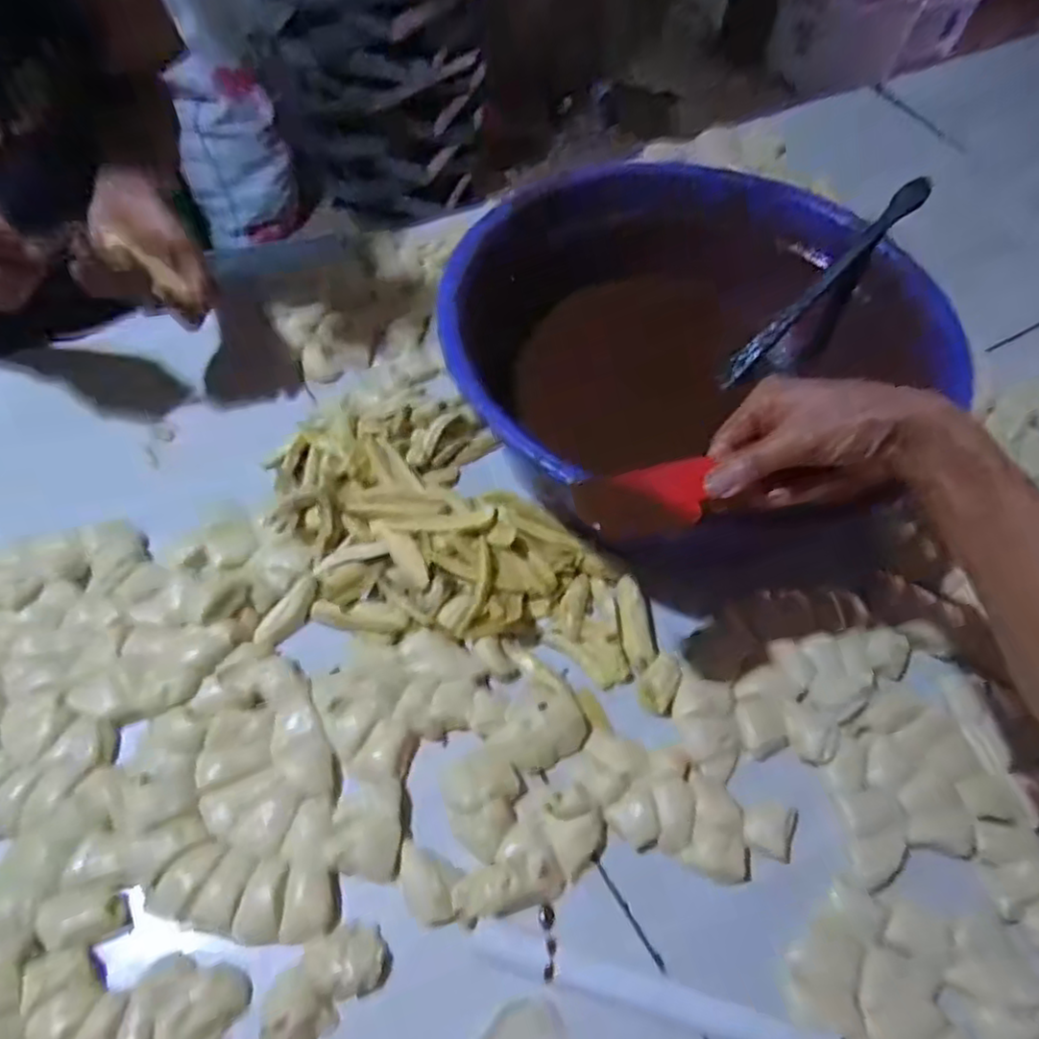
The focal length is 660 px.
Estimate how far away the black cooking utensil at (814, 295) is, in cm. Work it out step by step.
Edges: (725, 388), (932, 183)
Physical size: about 27.1 cm
Size in pixels = sqrt((932 - 725)^2 + (388 - 183)^2) = 291 px
Distance from the camera = focal length * physical size / size in pixels = 660 * 27.1 / 291 = 61.5 cm
